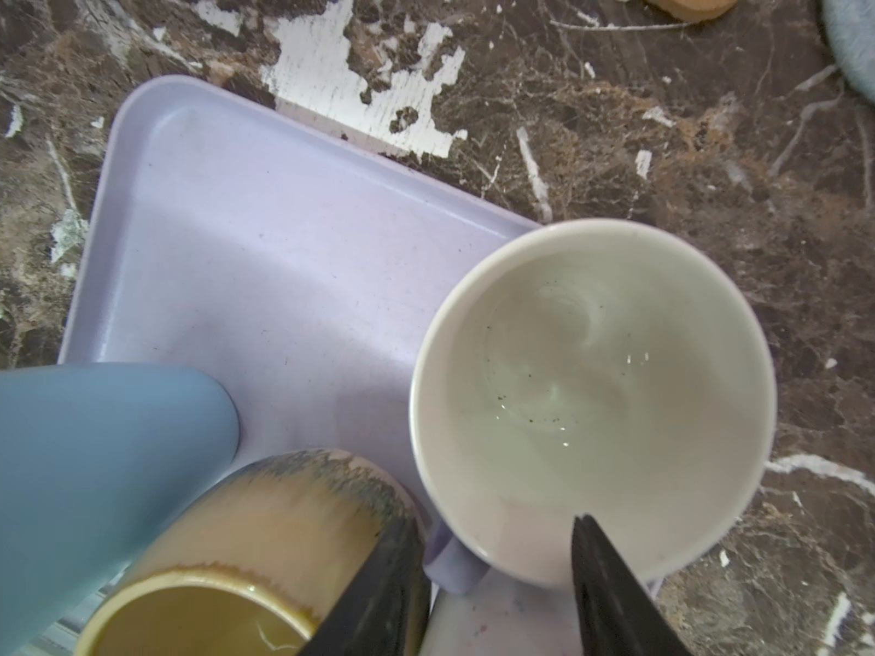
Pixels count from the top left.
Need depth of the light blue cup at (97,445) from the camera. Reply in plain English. 0.122 m from the camera.
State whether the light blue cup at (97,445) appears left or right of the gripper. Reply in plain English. From what I can see, left.
